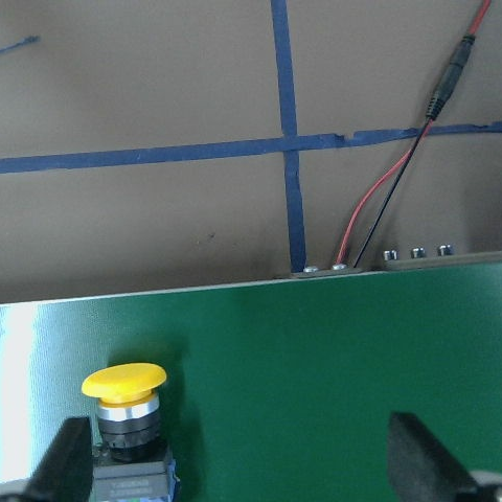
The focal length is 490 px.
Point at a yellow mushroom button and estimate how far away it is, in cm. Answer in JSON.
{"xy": [120, 384], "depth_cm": 22.9}
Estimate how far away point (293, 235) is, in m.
0.315
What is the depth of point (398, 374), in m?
0.242
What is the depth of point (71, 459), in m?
0.124
